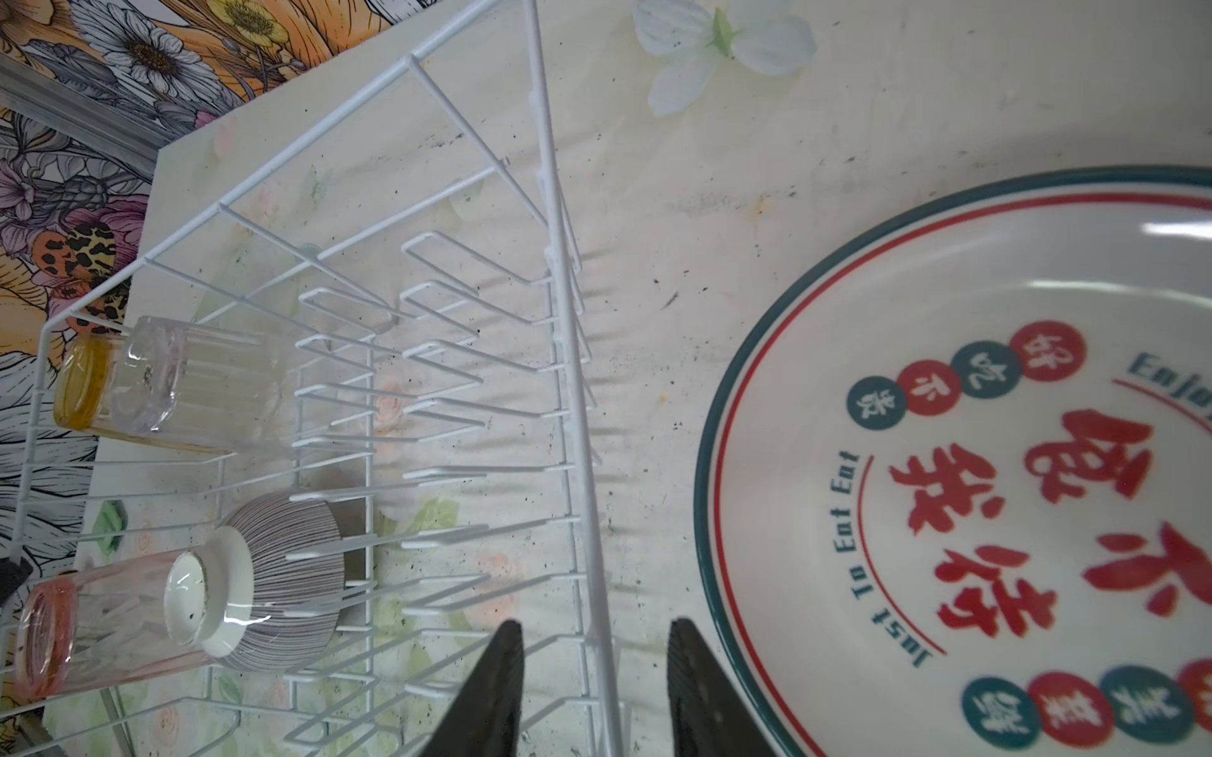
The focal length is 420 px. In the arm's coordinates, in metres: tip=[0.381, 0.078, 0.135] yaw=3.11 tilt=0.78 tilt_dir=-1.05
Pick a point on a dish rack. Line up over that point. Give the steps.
Dish rack: pixel (464, 340)
Where the gripper would land: (706, 555)
Offset right in the picture ≈ -0.156 m
Offset up in the picture ≈ 0.121 m
Picture right, in the arm's axes = (cos(yaw), sin(yaw)) = (cos(3.11), sin(3.11)) = (-1.000, 0.032)
Picture up, in the arm's axes = (-sin(yaw), cos(yaw)) = (-0.032, -1.000)
Move = offset right * picture right + offset up * picture up = -0.156 * (-1.000, 0.032) + 0.121 * (-0.032, -1.000) = (0.152, -0.126) m
Goal = tip + move = (0.381, 0.078) + (0.152, -0.126) = (0.533, -0.048) m
Distance to move = sqrt(0.152^2 + (-0.126)^2) = 0.197 m
Already lined up (within 0.02 m)? 0.197 >= 0.02, so no
